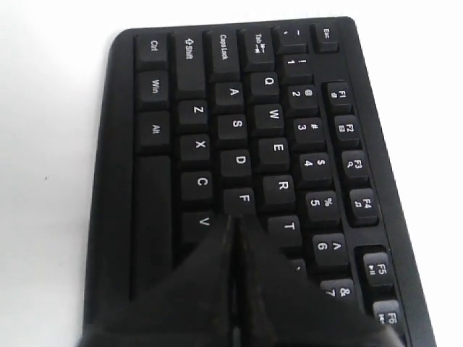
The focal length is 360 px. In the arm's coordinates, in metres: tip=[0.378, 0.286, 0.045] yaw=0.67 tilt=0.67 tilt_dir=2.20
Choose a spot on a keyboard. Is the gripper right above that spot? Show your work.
Keyboard: at (236, 118)
Where the gripper would land: (229, 262)
Offset right in the image ≈ 0.003 m
Offset up in the image ≈ 0.069 m
Image right, in the arm's axes = (cos(yaw), sin(yaw)) = (cos(0.67), sin(0.67)) = (0.784, 0.621)
Image up, in the arm's axes = (-sin(yaw), cos(yaw)) = (-0.621, 0.784)
Move = offset right × image right + offset up × image up = 0.003 × (0.784, 0.621) + 0.069 × (-0.621, 0.784) = (-0.040, 0.056) m
New position = tip + move = (0.378, 0.286) + (-0.040, 0.056) = (0.338, 0.342) m
Length of the move = √((-0.040)² + 0.056²) = 0.069 m
Lined up (within 0.02 m)? 0.069 ≥ 0.02, so no
